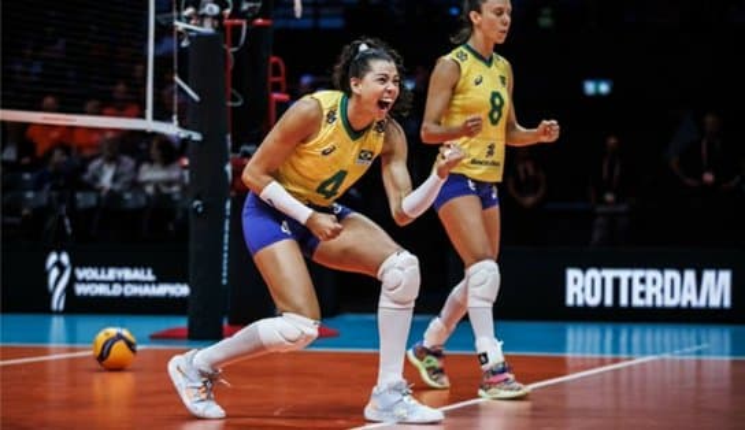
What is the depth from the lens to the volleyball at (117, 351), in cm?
1096.9
